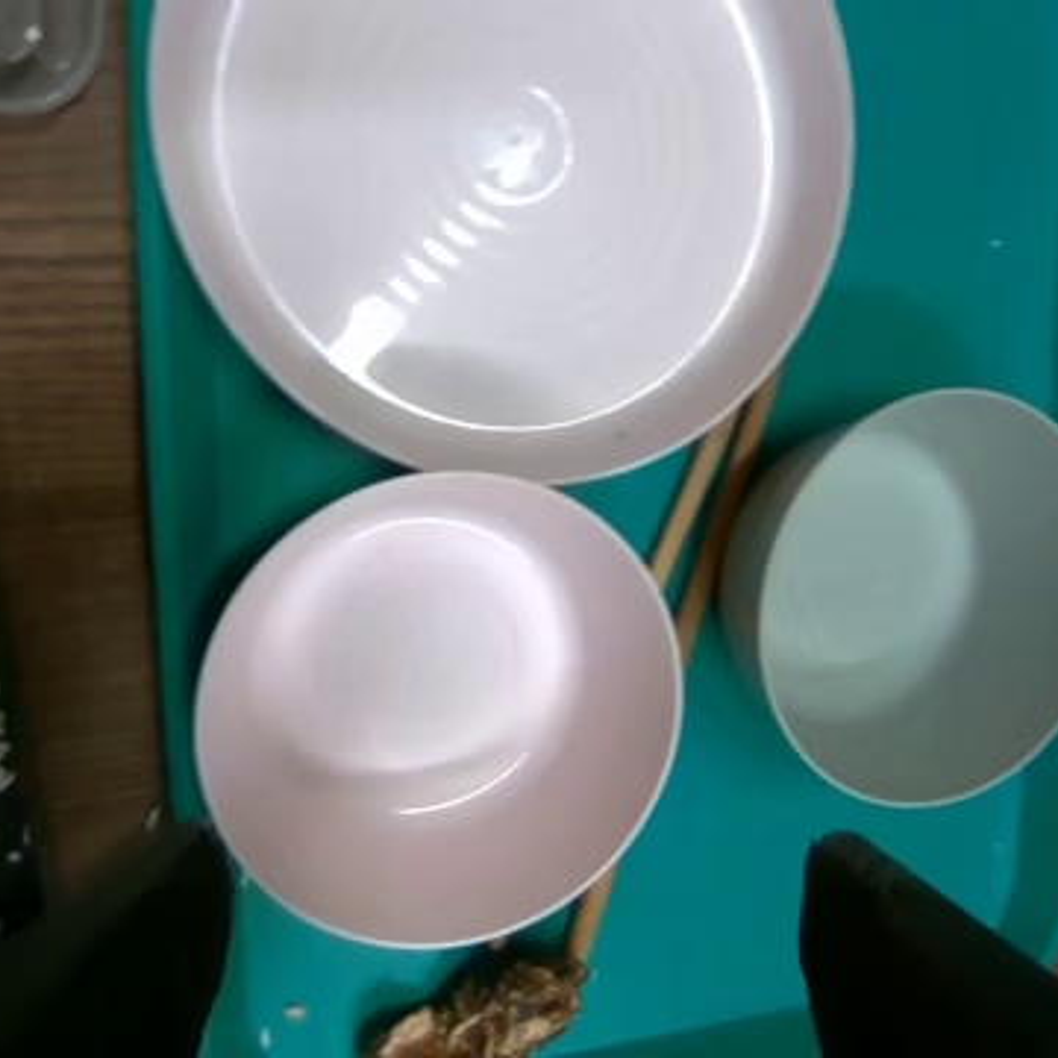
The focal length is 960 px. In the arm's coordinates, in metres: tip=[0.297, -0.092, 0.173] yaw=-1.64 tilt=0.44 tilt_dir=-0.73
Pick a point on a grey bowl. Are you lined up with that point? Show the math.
Grey bowl: at (936, 589)
Going straight down, the gripper lands at: (340, 585)
Offset right in the picture ≈ 0.196 m
Offset up in the picture ≈ -0.008 m
Picture right, in the arm's axes = (cos(yaw), sin(yaw)) = (cos(-1.64), sin(-1.64)) = (-0.069, -0.998)
Picture up, in the arm's axes = (-sin(yaw), cos(yaw)) = (0.998, -0.069)
Move = offset right × picture right + offset up × picture up = 0.196 × (-0.069, -0.998) + (-0.008) × (0.998, -0.069) = (-0.022, -0.195) m
New position = tip + move = (0.297, -0.092) + (-0.022, -0.195) = (0.275, -0.287) m
Distance to move = √((-0.022)² + (-0.195)²) = 0.196 m
Lined up (within 0.02 m)? 0.196 ≥ 0.02, so no
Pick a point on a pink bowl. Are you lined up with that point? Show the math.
Pink bowl: at (433, 706)
Going straight down, the gripper lands at: (340, 585)
Offset right in the picture ≈ 0.026 m
Offset up in the picture ≈ -0.036 m
Picture right, in the arm's axes = (cos(yaw), sin(yaw)) = (cos(-1.64), sin(-1.64)) = (-0.069, -0.998)
Picture up, in the arm's axes = (-sin(yaw), cos(yaw)) = (0.998, -0.069)
Move = offset right × picture right + offset up × picture up = 0.026 × (-0.069, -0.998) + (-0.036) × (0.998, -0.069) = (-0.038, -0.023) m
New position = tip + move = (0.297, -0.092) + (-0.038, -0.023) = (0.259, -0.115) m
Distance to move = √((-0.038)² + (-0.023)²) = 0.044 m
Lined up (within 0.02 m)? 0.044 ≥ 0.02, so no
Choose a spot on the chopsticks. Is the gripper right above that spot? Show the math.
Chopsticks: at (692, 512)
Going straight down, the gripper lands at: (340, 585)
Offset right in the picture ≈ 0.103 m
Offset up in the picture ≈ 0.018 m
Picture right, in the arm's axes = (cos(yaw), sin(yaw)) = (cos(-1.64), sin(-1.64)) = (-0.069, -0.998)
Picture up, in the arm's axes = (-sin(yaw), cos(yaw)) = (0.998, -0.069)
Move = offset right × picture right + offset up × picture up = 0.103 × (-0.069, -0.998) + 0.018 × (0.998, -0.069) = (0.011, -0.104) m
New position = tip + move = (0.297, -0.092) + (0.011, -0.104) = (0.308, -0.196) m
Distance to move = √(0.011² + (-0.104)²) = 0.105 m
Lined up (within 0.02 m)? 0.105 ≥ 0.02, so no
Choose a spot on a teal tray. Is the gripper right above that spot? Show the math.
Teal tray: at (974, 204)
Going straight down, the gripper lands at: (340, 585)
Offset right in the picture ≈ 0.201 m
Offset up in the picture ≈ 0.117 m
Picture right, in the arm's axes = (cos(yaw), sin(yaw)) = (cos(-1.64), sin(-1.64)) = (-0.069, -0.998)
Picture up, in the arm's axes = (-sin(yaw), cos(yaw)) = (0.998, -0.069)
Move = offset right × picture right + offset up × picture up = 0.201 × (-0.069, -0.998) + 0.117 × (0.998, -0.069) = (0.103, -0.209) m
New position = tip + move = (0.297, -0.092) + (0.103, -0.209) = (0.400, -0.301) m
Distance to move = √(0.103² + (-0.209)²) = 0.233 m
Lined up (within 0.02 m)? 0.233 ≥ 0.02, so no
